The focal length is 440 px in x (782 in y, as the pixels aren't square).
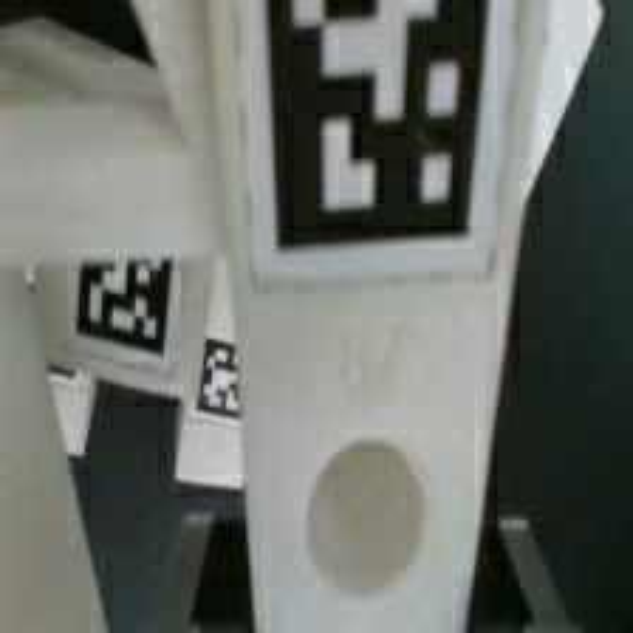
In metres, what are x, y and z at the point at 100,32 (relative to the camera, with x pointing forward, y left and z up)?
(0.181, 0.089, 0.063)

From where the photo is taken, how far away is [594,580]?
321 millimetres

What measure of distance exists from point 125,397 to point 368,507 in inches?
7.19

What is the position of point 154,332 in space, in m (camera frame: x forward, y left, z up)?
(0.107, 0.040, -0.003)

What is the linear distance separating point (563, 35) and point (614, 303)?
12.2 centimetres

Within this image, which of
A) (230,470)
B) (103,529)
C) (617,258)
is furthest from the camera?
(617,258)

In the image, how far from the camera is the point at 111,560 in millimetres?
233

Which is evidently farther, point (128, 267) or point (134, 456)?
point (134, 456)

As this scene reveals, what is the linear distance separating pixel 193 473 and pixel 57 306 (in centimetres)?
10.7

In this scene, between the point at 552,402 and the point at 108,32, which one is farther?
the point at 552,402

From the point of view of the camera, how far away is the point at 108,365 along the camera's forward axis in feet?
0.349

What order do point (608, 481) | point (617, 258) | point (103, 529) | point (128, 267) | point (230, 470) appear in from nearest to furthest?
point (128, 267) < point (230, 470) < point (103, 529) < point (617, 258) < point (608, 481)

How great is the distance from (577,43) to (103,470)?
9.78 inches

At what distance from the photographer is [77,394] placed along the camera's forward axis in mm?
179

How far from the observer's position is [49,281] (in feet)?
0.333

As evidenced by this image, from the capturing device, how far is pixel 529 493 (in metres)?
0.288

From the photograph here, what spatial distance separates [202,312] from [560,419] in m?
0.250

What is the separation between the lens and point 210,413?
0.642ft

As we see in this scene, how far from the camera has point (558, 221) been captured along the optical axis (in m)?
0.249

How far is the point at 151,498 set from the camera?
23.0 centimetres

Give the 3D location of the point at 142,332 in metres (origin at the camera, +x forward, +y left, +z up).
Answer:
(0.106, 0.042, -0.003)

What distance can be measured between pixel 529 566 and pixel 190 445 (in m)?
0.151
